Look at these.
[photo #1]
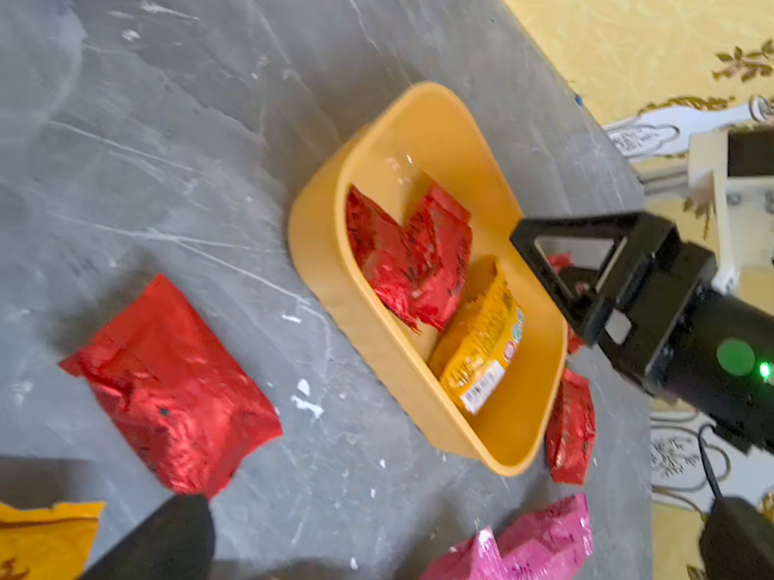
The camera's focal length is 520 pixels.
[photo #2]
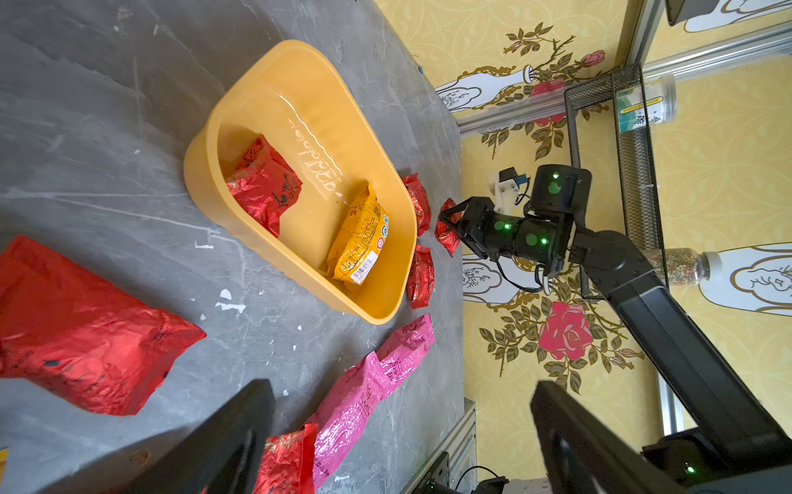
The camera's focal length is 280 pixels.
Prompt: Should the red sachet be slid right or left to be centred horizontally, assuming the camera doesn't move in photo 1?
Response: Right

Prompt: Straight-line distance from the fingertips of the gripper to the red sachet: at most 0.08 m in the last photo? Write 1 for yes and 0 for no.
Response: 0

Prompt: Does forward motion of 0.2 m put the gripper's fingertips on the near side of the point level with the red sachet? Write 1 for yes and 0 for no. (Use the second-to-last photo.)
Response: 0

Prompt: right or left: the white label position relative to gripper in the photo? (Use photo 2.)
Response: Left

